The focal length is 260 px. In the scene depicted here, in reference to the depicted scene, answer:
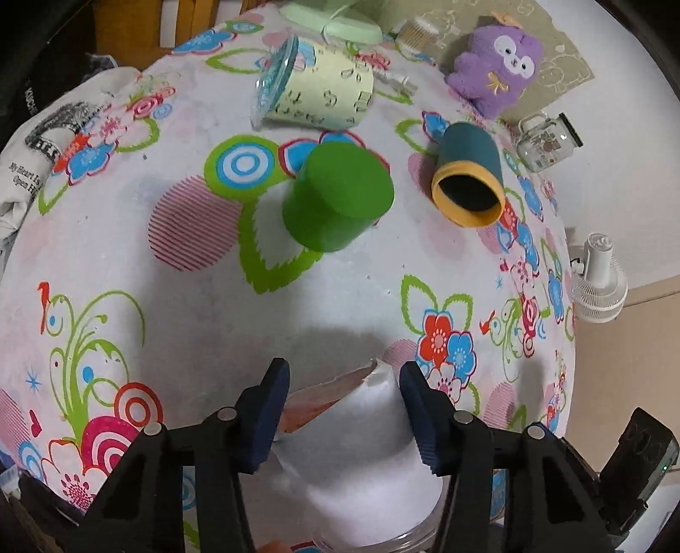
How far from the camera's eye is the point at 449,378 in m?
0.182

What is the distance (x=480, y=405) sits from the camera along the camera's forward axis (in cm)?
19.2

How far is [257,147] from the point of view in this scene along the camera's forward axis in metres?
0.152

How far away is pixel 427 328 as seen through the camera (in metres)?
0.180

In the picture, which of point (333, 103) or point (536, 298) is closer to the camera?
point (333, 103)

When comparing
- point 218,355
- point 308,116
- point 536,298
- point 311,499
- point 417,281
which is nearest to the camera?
point 311,499

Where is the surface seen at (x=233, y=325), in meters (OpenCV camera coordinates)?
(-0.057, 0.015, 0.129)

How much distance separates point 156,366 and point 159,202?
9.4cm

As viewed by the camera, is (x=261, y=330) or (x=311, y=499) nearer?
(x=311, y=499)

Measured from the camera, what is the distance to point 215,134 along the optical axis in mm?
141

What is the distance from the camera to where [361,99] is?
0.138 meters

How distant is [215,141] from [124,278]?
10.7 centimetres

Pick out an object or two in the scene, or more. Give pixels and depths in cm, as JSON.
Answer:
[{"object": "white cup", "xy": [361, 468], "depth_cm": 9.3}, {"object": "floral-clothed bench", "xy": [191, 306], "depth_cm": 12.1}]

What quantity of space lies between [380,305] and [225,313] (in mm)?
95

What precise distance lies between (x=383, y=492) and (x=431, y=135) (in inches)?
12.42

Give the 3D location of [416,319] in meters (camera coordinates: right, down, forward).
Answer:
(0.052, 0.016, 0.178)

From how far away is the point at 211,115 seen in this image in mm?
141

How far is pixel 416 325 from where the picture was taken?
0.177m
